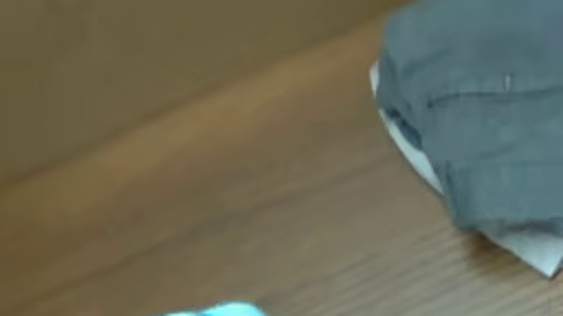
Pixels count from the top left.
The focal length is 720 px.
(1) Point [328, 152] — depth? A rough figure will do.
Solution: 70 centimetres
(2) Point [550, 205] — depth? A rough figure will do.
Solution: 52 centimetres
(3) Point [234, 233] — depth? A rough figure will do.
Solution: 69 centimetres
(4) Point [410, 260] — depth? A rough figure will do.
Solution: 62 centimetres
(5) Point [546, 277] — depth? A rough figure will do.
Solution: 58 centimetres
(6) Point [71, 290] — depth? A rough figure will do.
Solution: 72 centimetres
